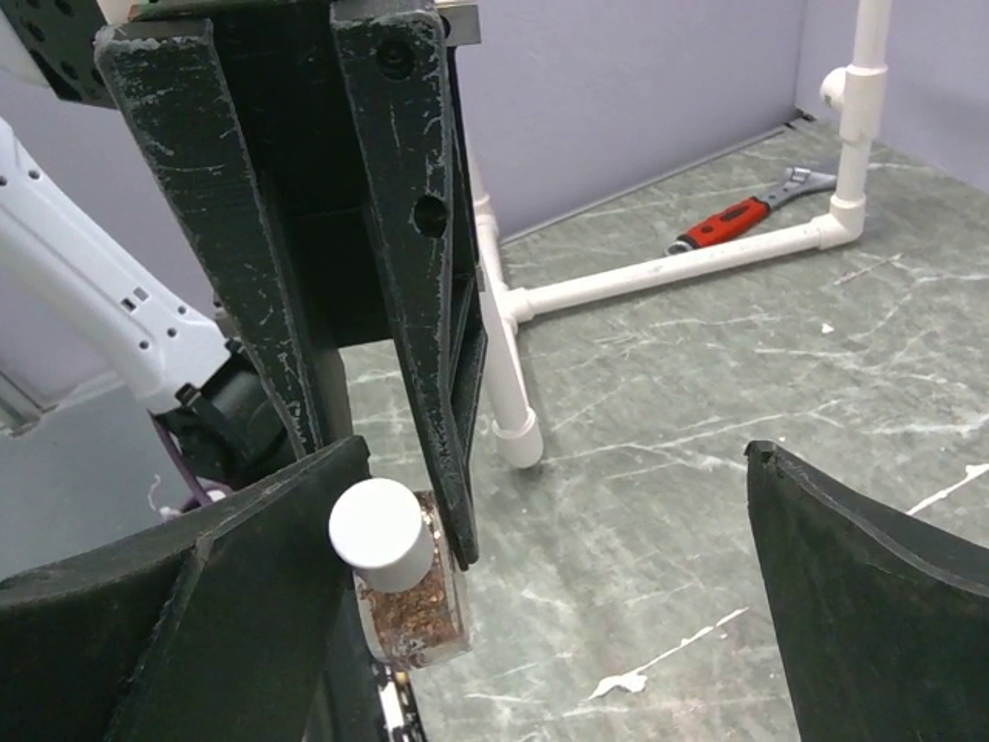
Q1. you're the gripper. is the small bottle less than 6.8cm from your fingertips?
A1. yes

